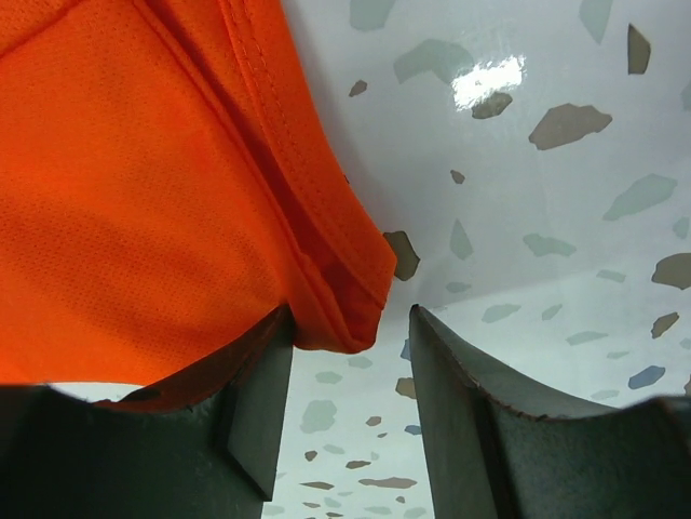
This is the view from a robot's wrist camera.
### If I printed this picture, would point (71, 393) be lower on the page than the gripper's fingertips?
yes

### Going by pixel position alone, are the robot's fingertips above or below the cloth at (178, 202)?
below

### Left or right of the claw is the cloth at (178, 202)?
left

